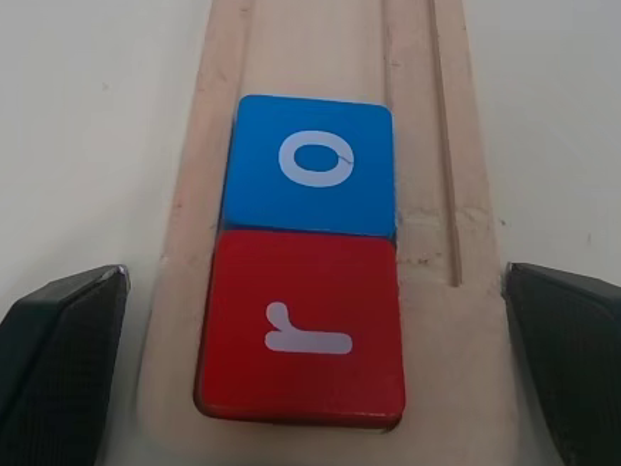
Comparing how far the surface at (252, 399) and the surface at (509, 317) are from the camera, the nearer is the surface at (252, 399).
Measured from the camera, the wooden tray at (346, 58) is 13.2 cm away.
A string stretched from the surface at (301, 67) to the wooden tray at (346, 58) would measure 1.1 cm.
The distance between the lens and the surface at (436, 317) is 10.0 cm.
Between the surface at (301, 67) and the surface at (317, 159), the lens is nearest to the surface at (317, 159).
